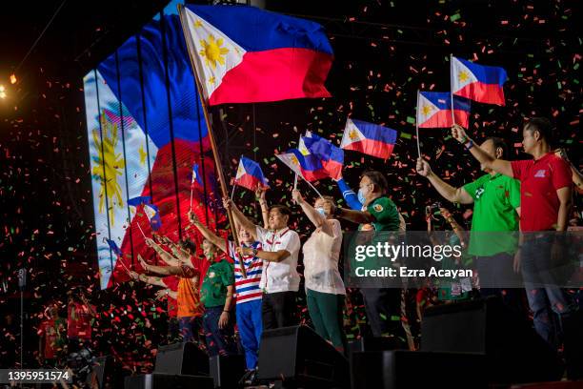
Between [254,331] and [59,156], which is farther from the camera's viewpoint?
[59,156]

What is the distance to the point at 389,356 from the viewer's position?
2400mm

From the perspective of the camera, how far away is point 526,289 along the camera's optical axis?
4.09 metres

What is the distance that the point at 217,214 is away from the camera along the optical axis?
10227 millimetres

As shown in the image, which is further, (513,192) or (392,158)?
(392,158)

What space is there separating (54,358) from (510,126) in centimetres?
712

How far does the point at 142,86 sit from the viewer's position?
38.1 ft

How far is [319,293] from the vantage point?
18.2 feet

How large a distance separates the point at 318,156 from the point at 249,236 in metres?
1.48

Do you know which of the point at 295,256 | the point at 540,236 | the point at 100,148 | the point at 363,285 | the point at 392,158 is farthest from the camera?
the point at 100,148

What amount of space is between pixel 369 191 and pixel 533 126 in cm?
132

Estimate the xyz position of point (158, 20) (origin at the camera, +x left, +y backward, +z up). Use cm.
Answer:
(199, -1101, 261)

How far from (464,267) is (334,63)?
4.00 meters

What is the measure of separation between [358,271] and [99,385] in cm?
207

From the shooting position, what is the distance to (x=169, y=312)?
27.6ft

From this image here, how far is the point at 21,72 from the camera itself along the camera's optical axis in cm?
1284

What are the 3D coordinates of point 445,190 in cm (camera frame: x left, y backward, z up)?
(-104, -498, 3)

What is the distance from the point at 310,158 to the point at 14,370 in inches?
143

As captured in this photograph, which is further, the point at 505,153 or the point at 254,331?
the point at 254,331

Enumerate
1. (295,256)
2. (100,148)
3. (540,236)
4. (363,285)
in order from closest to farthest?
(540,236), (363,285), (295,256), (100,148)

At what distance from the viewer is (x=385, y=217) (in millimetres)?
5121

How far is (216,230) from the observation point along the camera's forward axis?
9695 mm

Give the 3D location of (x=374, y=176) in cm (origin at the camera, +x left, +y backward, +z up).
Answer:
(-60, -530, 13)
